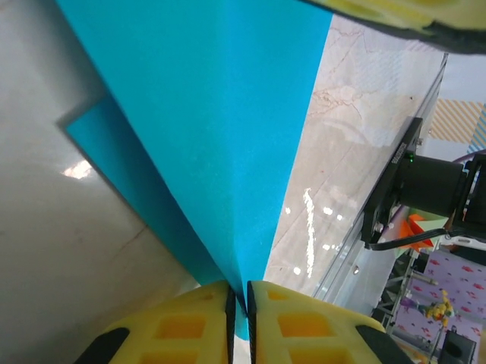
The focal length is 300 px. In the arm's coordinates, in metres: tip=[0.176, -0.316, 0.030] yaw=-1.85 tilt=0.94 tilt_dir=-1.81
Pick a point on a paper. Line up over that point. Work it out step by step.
Paper: at (220, 113)
Going straight down, the gripper lands at: (206, 276)
Error right in the picture ≈ -0.004 m
Error up in the picture ≈ 0.057 m
Picture right, in the arm's axes = (cos(yaw), sin(yaw)) = (cos(-1.85), sin(-1.85)) = (-0.276, -0.961)
Picture up, in the arm's axes = (-sin(yaw), cos(yaw)) = (0.961, -0.276)
Move = error right × picture right + error up × picture up = -0.004 × (-0.276, -0.961) + 0.057 × (0.961, -0.276) = (0.056, -0.012) m
New position = tip + move = (0.176, -0.316) + (0.056, -0.012) = (0.232, -0.328) m
Distance to move = √(0.056² + (-0.012)²) = 0.057 m
Lined up already (within 0.02 m)? 0.057 ≥ 0.02, so no
